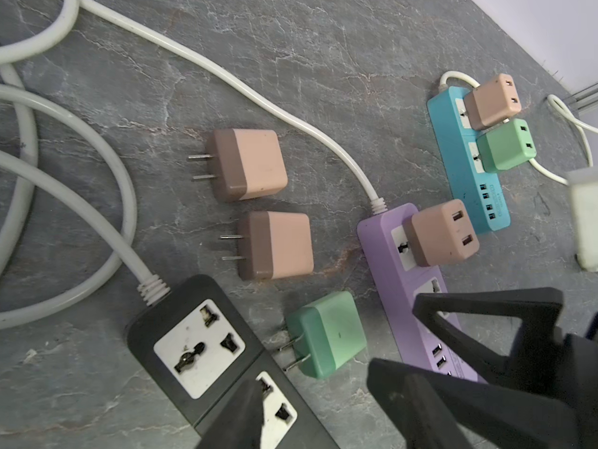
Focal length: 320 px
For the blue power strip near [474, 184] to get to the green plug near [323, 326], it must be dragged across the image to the left.
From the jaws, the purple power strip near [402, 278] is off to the right as seen in the photo.
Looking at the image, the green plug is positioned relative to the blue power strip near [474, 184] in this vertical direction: down.
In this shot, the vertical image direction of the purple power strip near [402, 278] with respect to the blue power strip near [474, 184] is down.
